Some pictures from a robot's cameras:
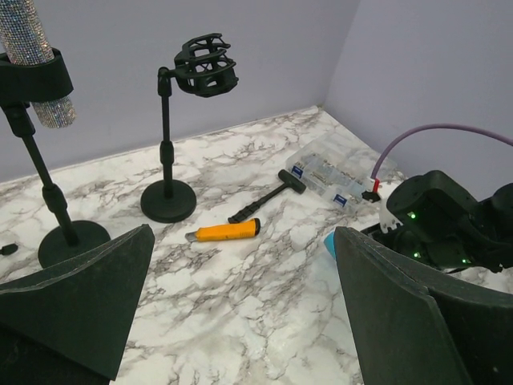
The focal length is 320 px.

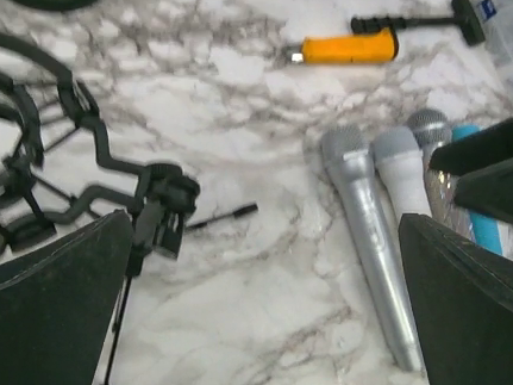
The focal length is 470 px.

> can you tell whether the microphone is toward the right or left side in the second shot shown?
right
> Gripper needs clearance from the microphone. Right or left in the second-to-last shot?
right
